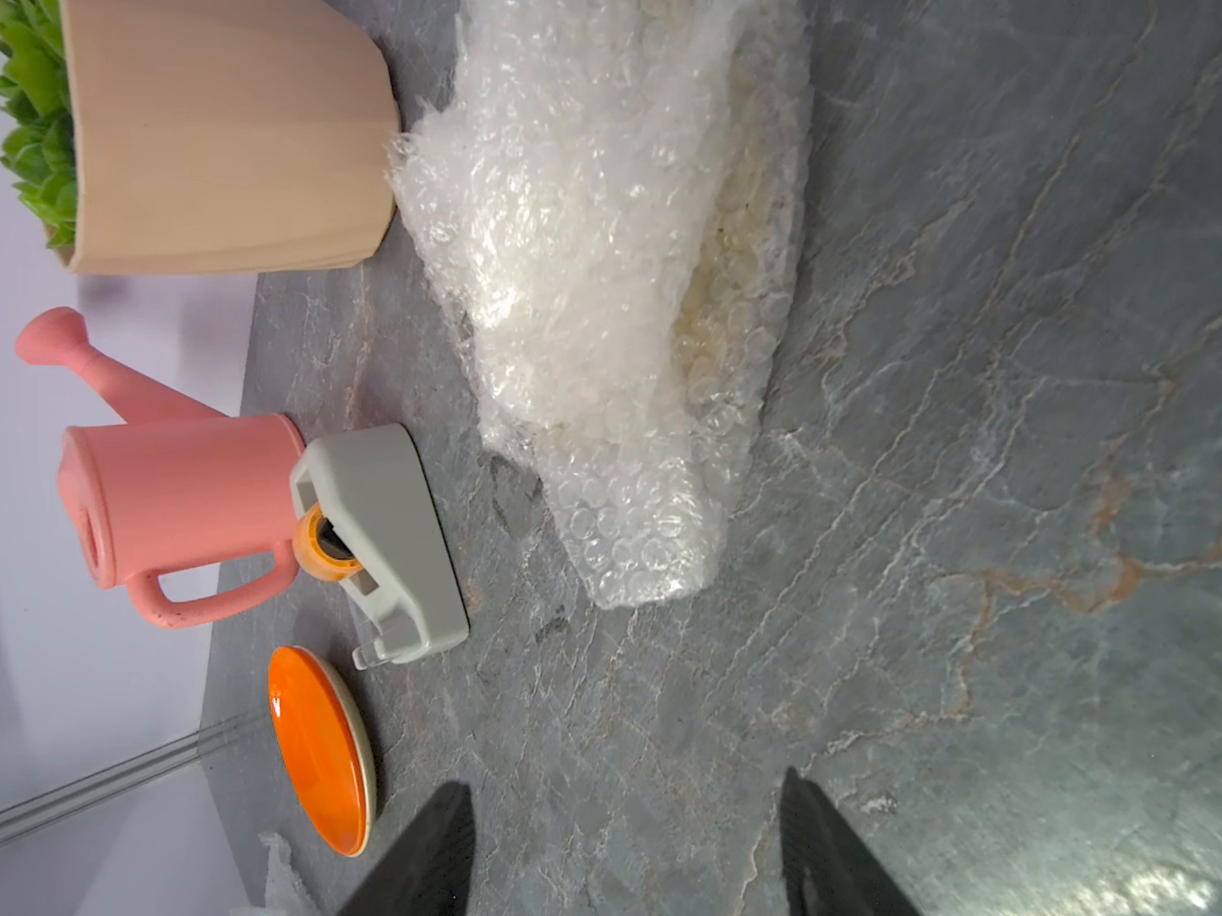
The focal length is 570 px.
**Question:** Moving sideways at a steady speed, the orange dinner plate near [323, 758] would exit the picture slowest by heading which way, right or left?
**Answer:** right

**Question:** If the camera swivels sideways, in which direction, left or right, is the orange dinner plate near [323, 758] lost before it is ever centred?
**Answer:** right

